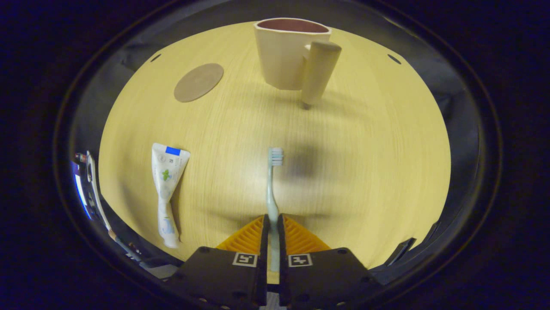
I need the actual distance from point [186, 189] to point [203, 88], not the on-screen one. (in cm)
16.3 centimetres.
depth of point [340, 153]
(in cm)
14.2 centimetres.
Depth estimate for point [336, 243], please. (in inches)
5.0 inches.
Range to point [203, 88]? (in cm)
16.0 centimetres.
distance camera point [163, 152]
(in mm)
113 millimetres.
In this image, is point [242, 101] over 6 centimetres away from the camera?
Yep.
